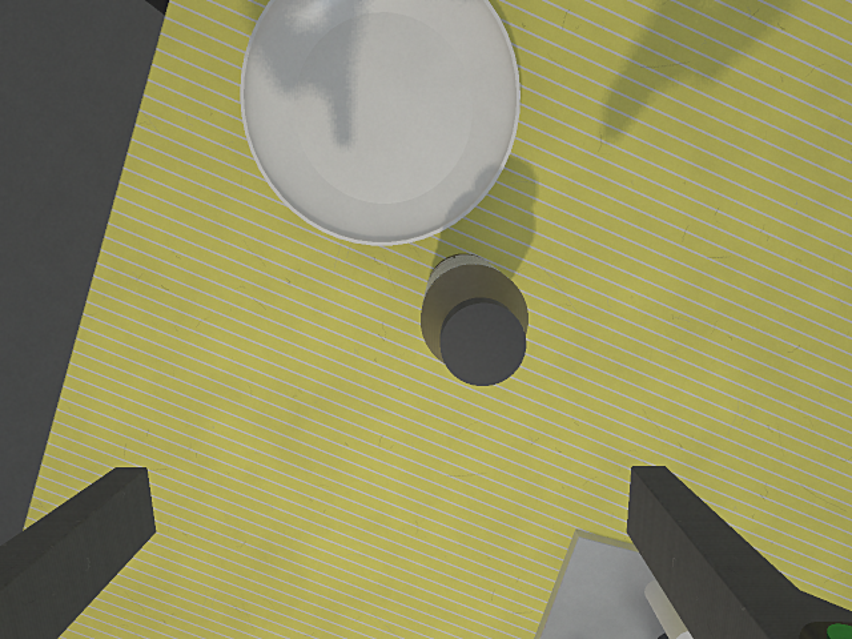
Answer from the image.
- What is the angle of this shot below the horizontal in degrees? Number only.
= 79
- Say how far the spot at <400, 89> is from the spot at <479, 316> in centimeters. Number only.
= 18.1
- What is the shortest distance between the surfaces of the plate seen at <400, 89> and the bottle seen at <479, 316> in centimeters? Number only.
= 1.6
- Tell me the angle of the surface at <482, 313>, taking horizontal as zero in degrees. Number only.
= 0
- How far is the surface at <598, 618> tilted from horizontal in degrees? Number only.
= 0
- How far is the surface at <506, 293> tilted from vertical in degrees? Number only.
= 20
